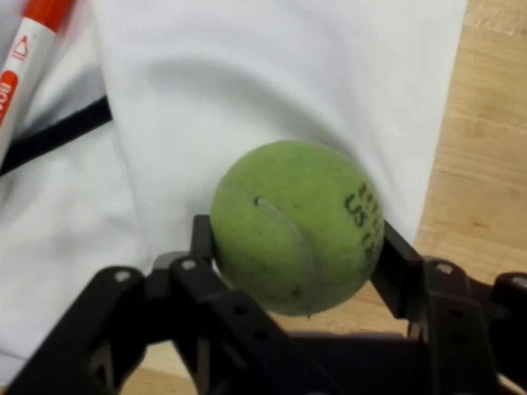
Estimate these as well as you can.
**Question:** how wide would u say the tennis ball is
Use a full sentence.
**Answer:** The span of the tennis ball from edge to edge is 5.7 centimetres.

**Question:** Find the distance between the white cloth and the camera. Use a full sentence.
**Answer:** Measured from the camera, the white cloth is 19.1 centimetres away.

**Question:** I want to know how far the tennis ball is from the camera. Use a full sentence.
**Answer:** From the viewpoint of this photo, the tennis ball is 11.9 centimetres away.

